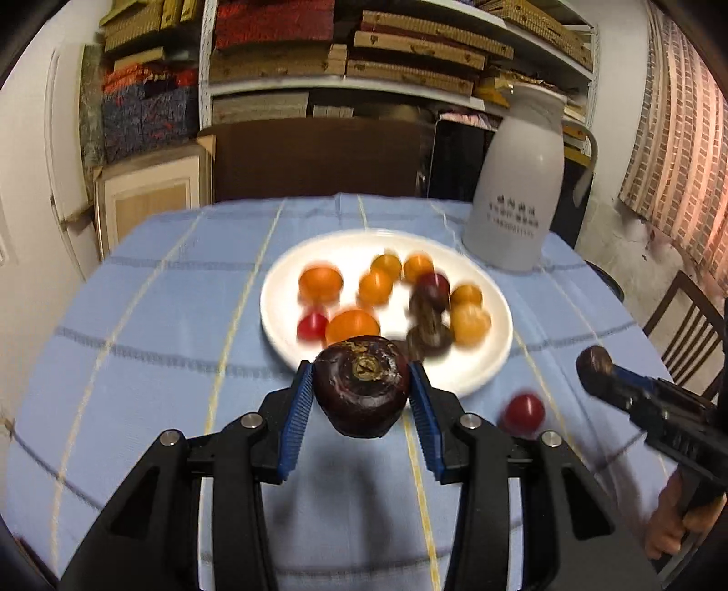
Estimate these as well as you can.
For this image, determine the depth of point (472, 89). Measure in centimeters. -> 88.3 centimeters.
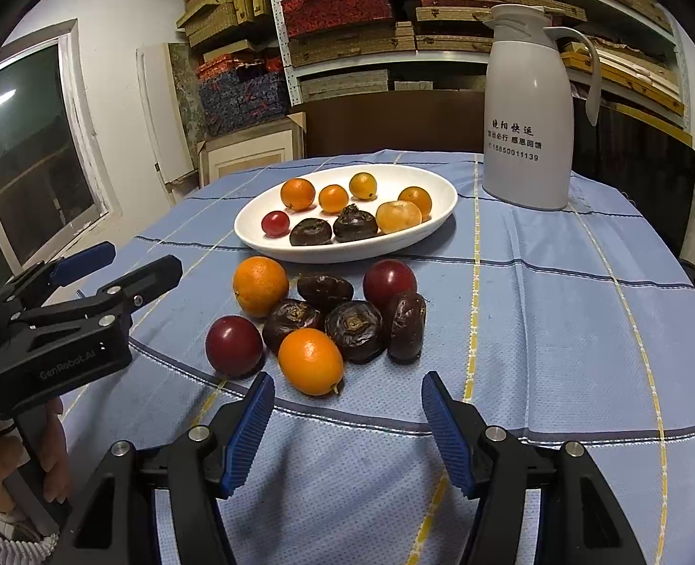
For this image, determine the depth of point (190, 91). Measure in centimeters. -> 118.2 centimeters.
